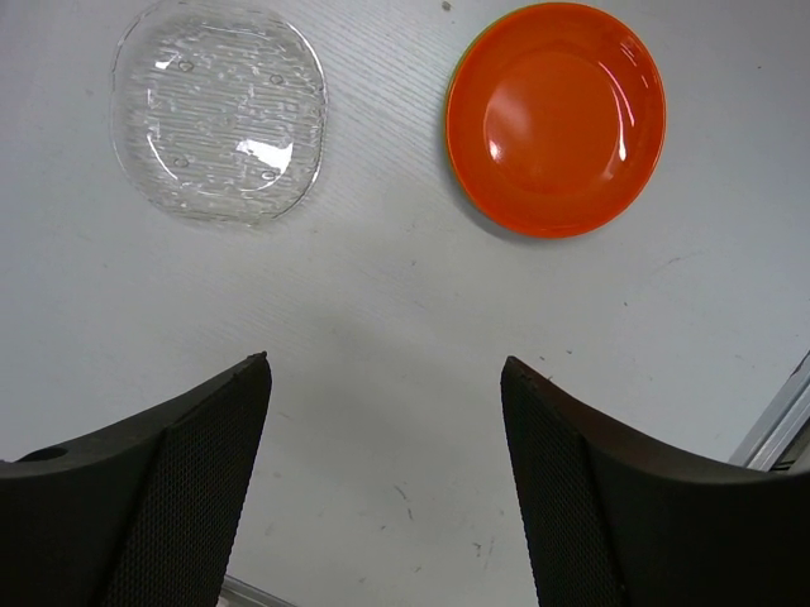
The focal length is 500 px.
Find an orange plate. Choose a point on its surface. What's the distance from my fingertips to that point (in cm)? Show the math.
Where the fingertips would meet: pixel (384, 366), depth ≈ 14.9 cm
Orange plate: pixel (557, 116), depth ≈ 34.8 cm
Ahead = object depth - fingertip depth = 34.8 - 14.9 = 19.9 cm
Right of the fingertips ≈ 11.4 cm
Down from the fingertips ≈ -15.4 cm
Total distance = √(ahead² + right² + down²) = √(19.9² + 11.4² + (-15.4)²) = 27.6 cm
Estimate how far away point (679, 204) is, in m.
0.373
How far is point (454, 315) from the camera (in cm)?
38.6
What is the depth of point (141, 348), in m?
0.383
